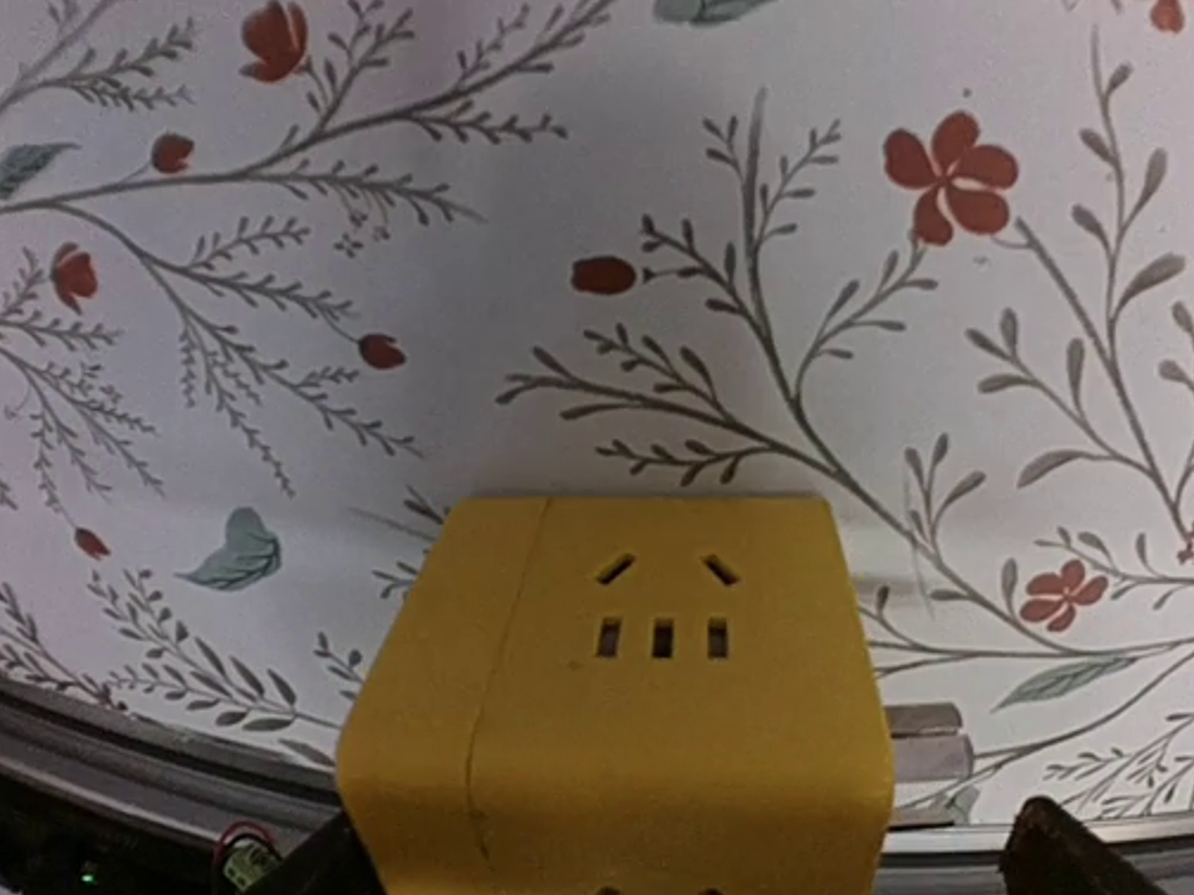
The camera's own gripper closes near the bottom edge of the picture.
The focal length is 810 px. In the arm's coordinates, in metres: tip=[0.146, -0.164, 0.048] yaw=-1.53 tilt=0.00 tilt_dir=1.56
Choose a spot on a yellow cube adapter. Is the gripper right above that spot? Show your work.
Yellow cube adapter: at (639, 760)
Where the gripper would land: (702, 855)
Gap right in the picture ≈ -0.006 m
Gap up in the picture ≈ 0.025 m
Picture right, in the arm's axes = (cos(yaw), sin(yaw)) = (cos(-1.53), sin(-1.53)) = (0.041, -0.999)
Picture up, in the arm's axes = (-sin(yaw), cos(yaw)) = (0.999, 0.041)
Move = gap right · picture right + gap up · picture up = -0.006 · (0.041, -0.999) + 0.025 · (0.999, 0.041) = (0.025, 0.007) m
Target = tip + move = (0.146, -0.164) + (0.025, 0.007) = (0.171, -0.157) m
Length of the move = √(0.025² + 0.007²) = 0.026 m
Lined up (within 0.02 m)? 0.026 ≥ 0.02, so no
